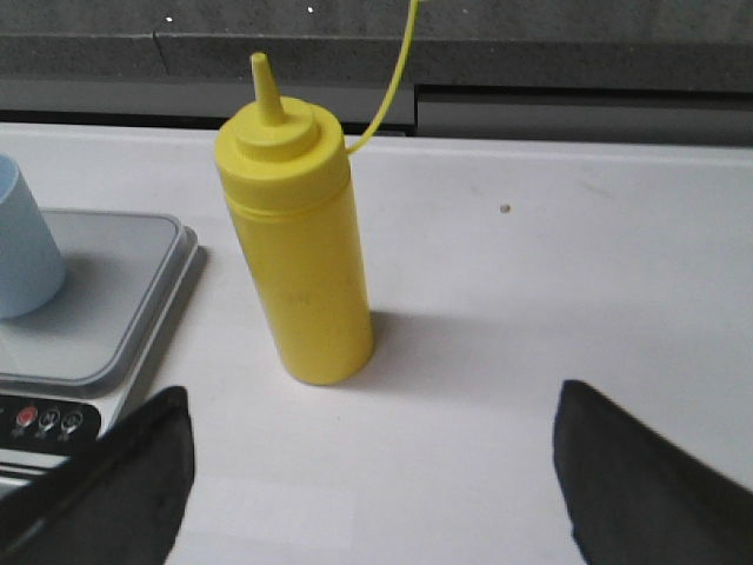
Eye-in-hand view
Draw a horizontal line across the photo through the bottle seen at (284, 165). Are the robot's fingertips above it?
No.
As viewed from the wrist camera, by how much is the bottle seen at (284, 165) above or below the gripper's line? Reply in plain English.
Just 2.5 centimetres up.
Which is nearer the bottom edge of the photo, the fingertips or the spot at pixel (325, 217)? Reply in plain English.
The fingertips are closer to the bottom edge than the spot at pixel (325, 217).
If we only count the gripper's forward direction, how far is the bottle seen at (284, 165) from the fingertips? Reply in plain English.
15.4 centimetres.
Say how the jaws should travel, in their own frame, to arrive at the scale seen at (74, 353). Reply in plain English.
Move 18.6 centimetres to the left, 10.2 centimetres down and 21.5 centimetres forward.
